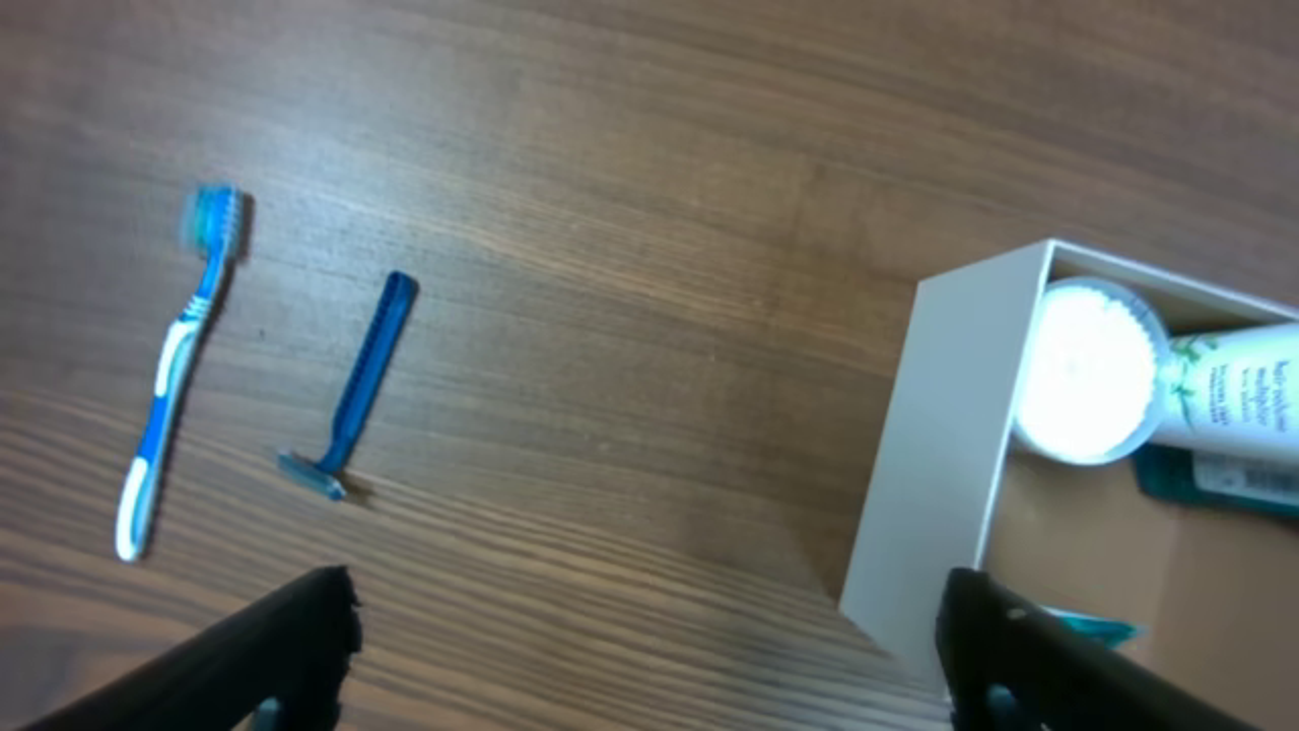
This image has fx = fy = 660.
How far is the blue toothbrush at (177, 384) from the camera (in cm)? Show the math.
Real span ~ 18.6 cm
Opposite edges: (138, 557), (222, 185)
Apparent span = sqrt((222 - 138)**2 + (557 - 185)**2) = 381 px
Distance = focal length * real span / apparent span = 660 * 18.6 / 381 = 32.2 cm
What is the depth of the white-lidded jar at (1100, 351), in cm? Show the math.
Real span ~ 7.9 cm
Opposite edges: (1079, 464), (1113, 283)
Apparent span = sqrt((1113 - 1079)**2 + (464 - 283)**2) = 184 px
Distance = focal length * real span / apparent span = 660 * 7.9 / 184 = 28.3 cm
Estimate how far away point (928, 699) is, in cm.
35.3
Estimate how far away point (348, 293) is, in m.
0.33
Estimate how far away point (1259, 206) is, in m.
0.38
